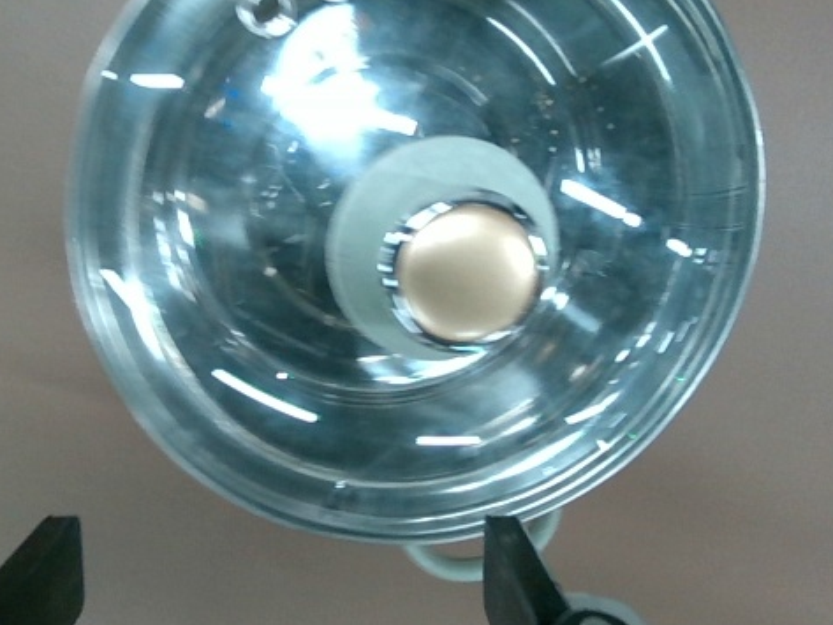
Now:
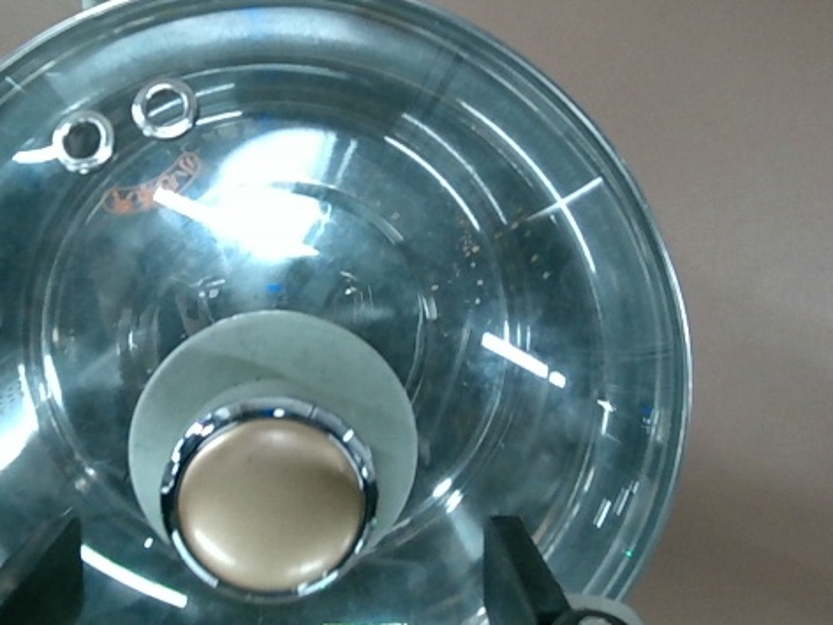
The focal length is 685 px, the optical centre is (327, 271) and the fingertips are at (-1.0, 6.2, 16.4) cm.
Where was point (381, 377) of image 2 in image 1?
[527, 182]
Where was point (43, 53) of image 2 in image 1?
out of view
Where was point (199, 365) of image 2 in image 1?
[386, 184]
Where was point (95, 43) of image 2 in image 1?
out of view
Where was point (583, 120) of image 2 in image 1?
out of view
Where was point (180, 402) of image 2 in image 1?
[376, 214]
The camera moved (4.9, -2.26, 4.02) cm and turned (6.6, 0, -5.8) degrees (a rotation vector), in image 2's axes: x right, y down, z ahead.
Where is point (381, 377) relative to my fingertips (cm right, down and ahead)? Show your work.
Match in image 1: (527, 182)
Lens distortion: small
With the camera's turn undone = (527, 182) rotated by (-6.6, 0, 5.8) degrees = (530, 282)
Disparity in x = 530 − 381 = 149 px
Pixels from centre = 530 − 327 = 203 px
Depth = (focal length × move right − pixels from centre × move ahead) / disparity = (685 × 4.9 − 203 × 4.02) / 149 = (3356.5 − 816.06) / 149 = 2540.44 / 149 = 17.0 cm
Right of the camera = (x − centre x) × depth / focal length = (381 − 327) × 17.0 / 685 = 1.3 cm
Down from the camera = (y − centre y) × depth / focal length = (377 − 271) × 17.0 / 685 = 2.6 cm
From the fingertips = (right, down, depth) − fingertips = (1.3, 2.6, 17.0) − (-1.0, 6.2, 16.4) = (2.3, -3.6, 0.6) cm
Is that point where the fingertips would close? no
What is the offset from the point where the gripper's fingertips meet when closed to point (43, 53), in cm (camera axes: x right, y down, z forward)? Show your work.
Match in image 1: out of view, so can't triangulate
Depth by eye ≈ 17.6 cm
Right of the camera = (x − centre x) × depth / focal length = (43 − 327) × 17.6 / 685 = -7.3 cm
Down from the camera = (y − centre y) × depth / focal length = (53 − 271) × 17.6 / 685 = -5.6 cm
From the fingertips = (right, down, depth) − fingertips = (-7.3, -5.6, 17.6) − (-1.0, 6.2, 16.4) = (-6.3, -11.8, 1.2) cm
Is that point where the fingertips would close? no
